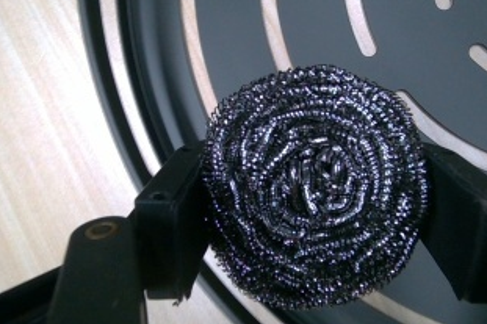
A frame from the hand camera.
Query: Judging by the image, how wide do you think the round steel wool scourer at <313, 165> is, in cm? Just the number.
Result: 5.2
